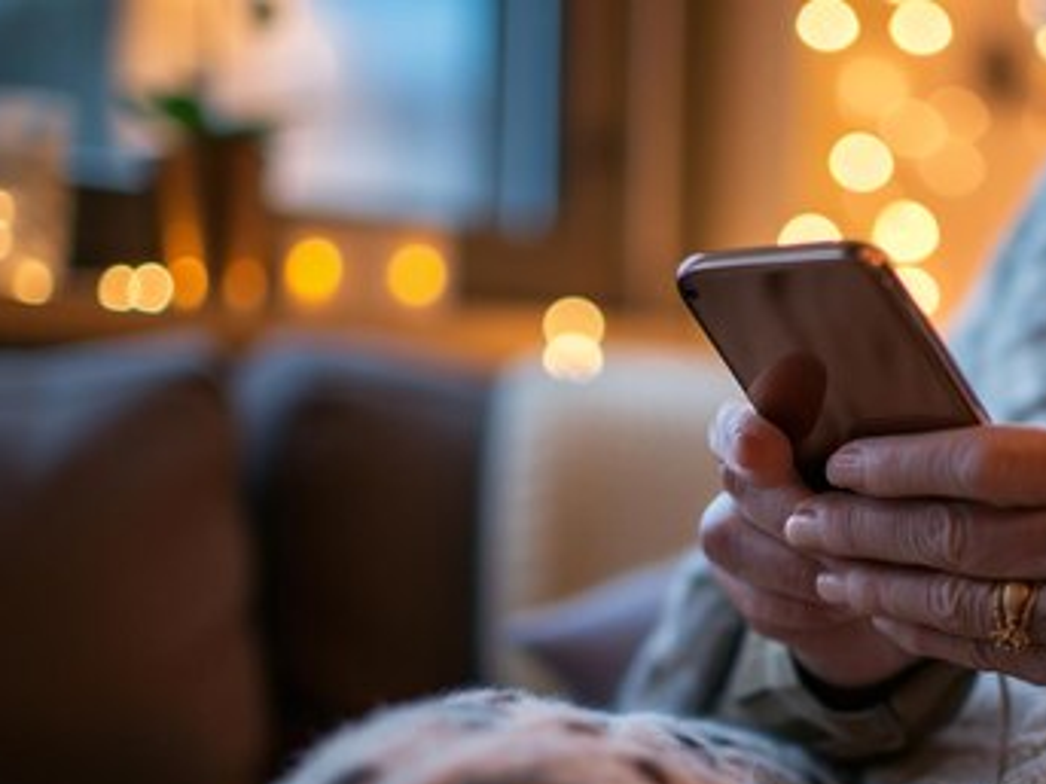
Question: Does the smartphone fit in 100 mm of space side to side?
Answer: Yes.

